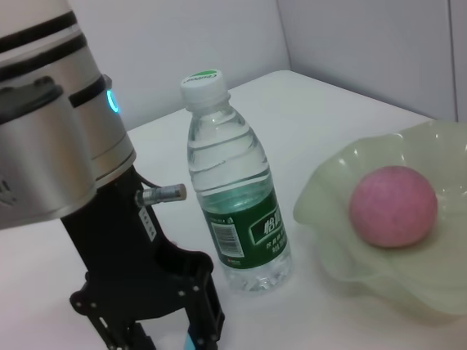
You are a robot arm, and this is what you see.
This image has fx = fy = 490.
The width of the bottle is 5.8 cm.
The distance between the camera and the bottle comes out to 35.7 cm.
